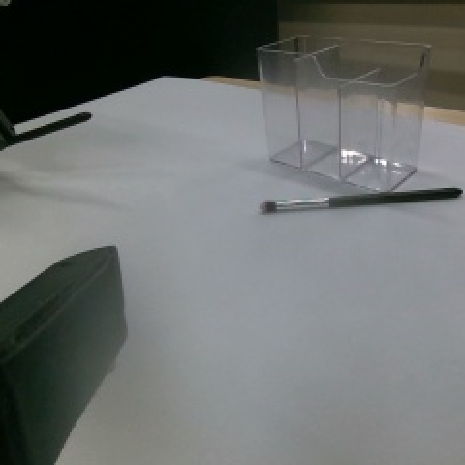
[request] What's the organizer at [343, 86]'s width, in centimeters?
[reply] 13.2 centimeters
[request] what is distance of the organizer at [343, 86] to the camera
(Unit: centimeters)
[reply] 30.4 centimeters
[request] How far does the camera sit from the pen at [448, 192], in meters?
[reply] 0.319 meters
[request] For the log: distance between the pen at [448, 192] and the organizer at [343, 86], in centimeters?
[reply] 11.2 centimeters
